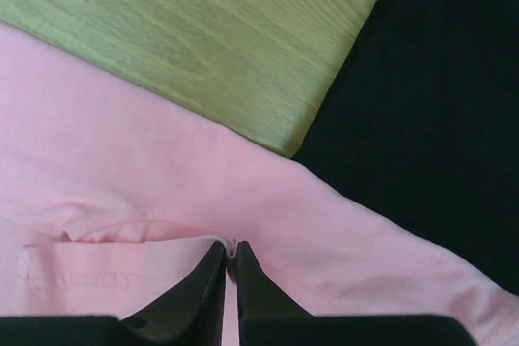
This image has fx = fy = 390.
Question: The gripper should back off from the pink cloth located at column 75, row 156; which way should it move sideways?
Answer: right

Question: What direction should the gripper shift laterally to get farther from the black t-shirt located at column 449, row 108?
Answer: left

